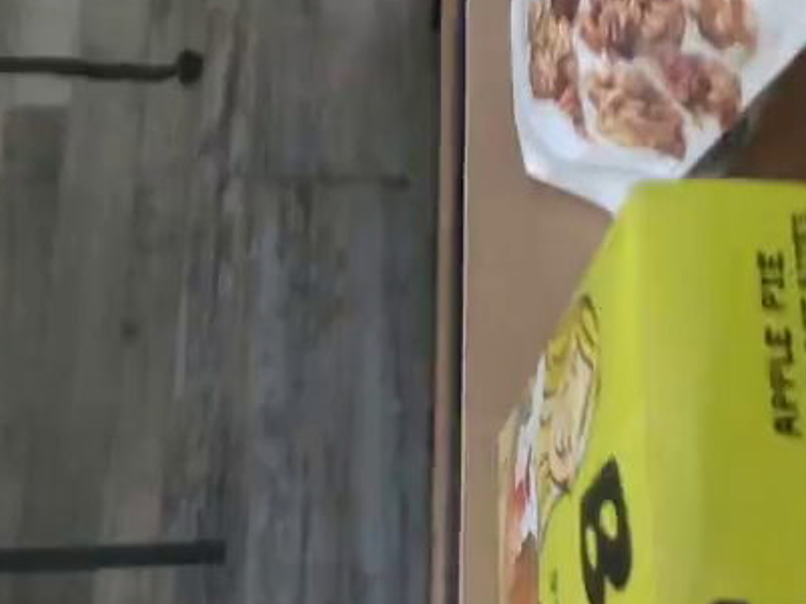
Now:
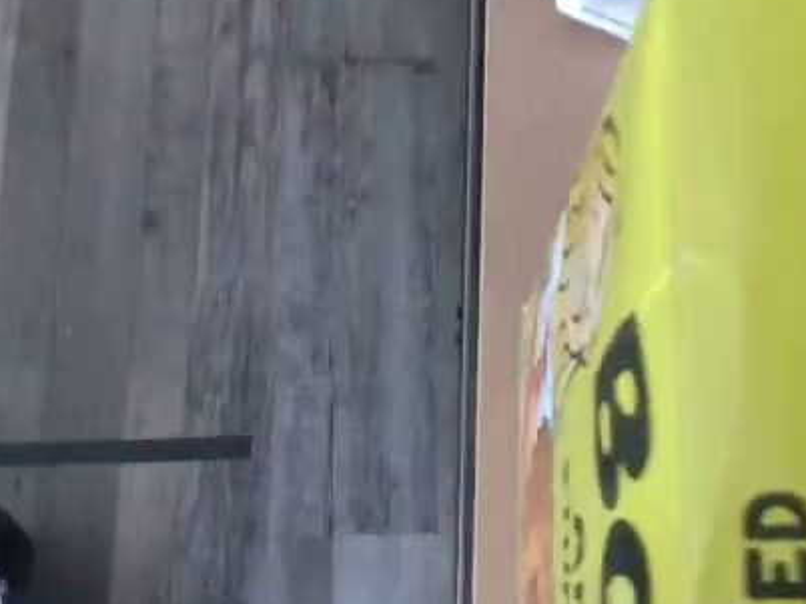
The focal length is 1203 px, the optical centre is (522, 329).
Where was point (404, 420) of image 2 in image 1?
[375, 523]
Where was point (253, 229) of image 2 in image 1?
[230, 339]
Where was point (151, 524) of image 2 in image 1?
out of view
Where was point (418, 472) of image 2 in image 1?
[389, 575]
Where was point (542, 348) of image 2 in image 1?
[524, 471]
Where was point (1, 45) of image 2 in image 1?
out of view
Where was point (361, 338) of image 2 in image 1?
[334, 443]
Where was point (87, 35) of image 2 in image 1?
[71, 155]
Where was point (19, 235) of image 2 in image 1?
[1, 348]
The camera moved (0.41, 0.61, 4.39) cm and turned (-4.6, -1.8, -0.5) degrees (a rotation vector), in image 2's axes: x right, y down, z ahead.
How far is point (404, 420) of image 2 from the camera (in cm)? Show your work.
Same point in image 1: (375, 523)
Lens distortion: small
Corrected for the turn = (375, 523) rotated by (4.6, 1.8, 0.5) degrees = (413, 423)
Parallax in x = 413 - 404 = 9 px, too small to triangulate
Estimated depth ≈ 99.5 cm
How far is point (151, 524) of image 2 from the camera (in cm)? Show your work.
Same point in image 1: out of view, so can't triangulate
Estimated depth ≈ 96.2 cm
